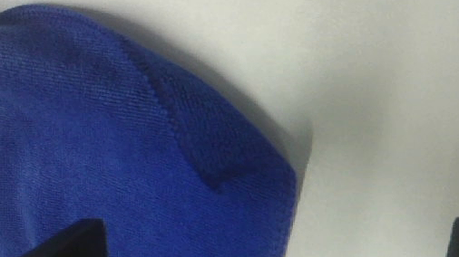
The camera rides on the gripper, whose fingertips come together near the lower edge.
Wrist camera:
> Before grasping the deep blue towel at x=103, y=130, what lateral and vertical alignment move is needed, in cm? A rough figure will do.
It needs 6 cm to the left and 1 cm up.
> Would the hand remain short of the deep blue towel at x=103, y=130 following a 3 cm forward move along its axis? Yes or no?
Yes.
